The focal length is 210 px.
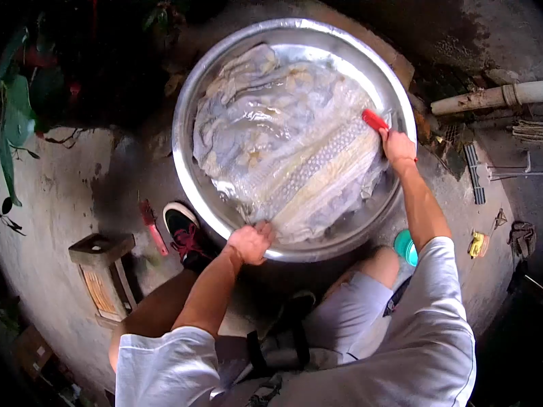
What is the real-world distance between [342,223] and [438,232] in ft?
1.11

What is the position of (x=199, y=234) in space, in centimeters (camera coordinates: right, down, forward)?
(-23.2, 9.9, 63.3)

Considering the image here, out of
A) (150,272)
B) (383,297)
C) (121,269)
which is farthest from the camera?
(150,272)

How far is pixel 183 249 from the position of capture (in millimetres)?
565

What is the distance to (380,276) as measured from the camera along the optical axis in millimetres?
499

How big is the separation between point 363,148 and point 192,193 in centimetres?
48.3

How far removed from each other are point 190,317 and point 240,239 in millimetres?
224

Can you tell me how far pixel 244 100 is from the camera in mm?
508

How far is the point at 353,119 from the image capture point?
0.54 metres

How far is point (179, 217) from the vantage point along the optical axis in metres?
0.60

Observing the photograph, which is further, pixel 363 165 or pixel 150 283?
pixel 150 283

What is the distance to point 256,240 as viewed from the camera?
46.4 centimetres

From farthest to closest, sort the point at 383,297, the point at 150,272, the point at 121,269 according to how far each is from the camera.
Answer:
the point at 150,272, the point at 121,269, the point at 383,297

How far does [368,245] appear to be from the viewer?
64.0cm

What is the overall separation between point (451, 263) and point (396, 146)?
0.32m

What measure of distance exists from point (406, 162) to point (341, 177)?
0.20 m

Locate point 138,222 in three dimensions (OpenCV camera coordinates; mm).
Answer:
(-479, 72, 633)

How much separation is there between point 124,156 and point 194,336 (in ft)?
2.17

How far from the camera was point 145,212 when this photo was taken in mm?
636

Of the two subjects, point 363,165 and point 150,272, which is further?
point 150,272

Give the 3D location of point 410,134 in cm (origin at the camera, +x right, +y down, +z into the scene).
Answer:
(40.2, -19.9, 48.1)

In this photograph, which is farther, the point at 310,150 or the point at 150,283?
the point at 150,283

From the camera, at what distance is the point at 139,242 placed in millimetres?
653
